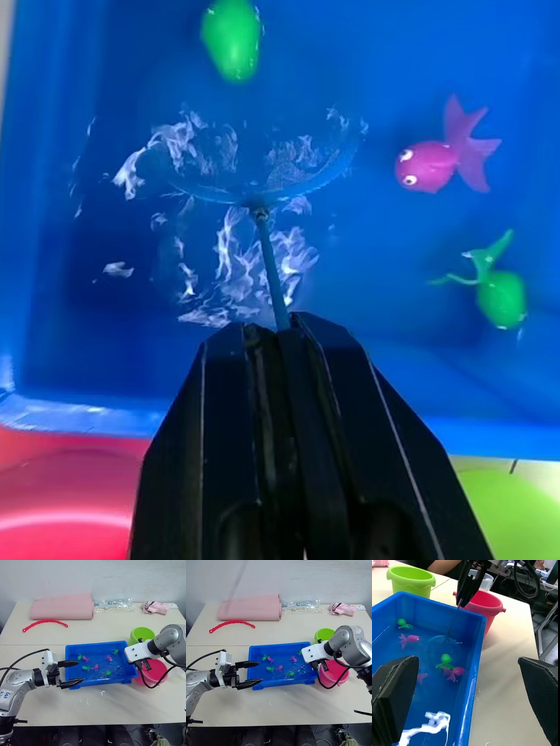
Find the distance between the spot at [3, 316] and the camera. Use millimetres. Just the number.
111
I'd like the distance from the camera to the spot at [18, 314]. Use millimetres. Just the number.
112
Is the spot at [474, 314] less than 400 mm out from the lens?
yep
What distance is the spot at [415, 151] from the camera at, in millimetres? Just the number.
188
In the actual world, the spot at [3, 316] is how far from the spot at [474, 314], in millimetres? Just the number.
181
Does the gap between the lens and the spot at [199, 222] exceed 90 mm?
yep
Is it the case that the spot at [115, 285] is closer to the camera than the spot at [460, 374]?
yep
